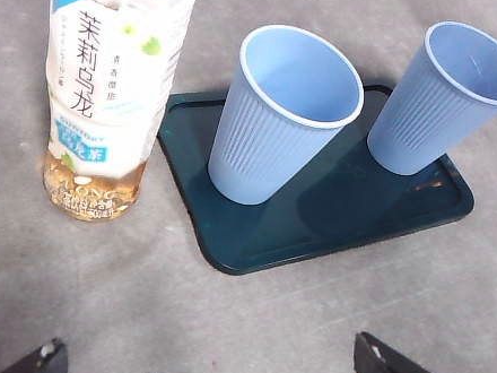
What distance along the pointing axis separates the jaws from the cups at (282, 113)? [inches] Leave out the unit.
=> 7.6
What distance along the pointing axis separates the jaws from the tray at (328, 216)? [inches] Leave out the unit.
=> 11.0
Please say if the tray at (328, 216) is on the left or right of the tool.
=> right
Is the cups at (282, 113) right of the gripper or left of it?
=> right
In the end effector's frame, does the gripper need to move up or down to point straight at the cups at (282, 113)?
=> up
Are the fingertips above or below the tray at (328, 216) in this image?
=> below
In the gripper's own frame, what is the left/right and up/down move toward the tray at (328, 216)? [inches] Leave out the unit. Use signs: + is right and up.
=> 3.6, -2.5
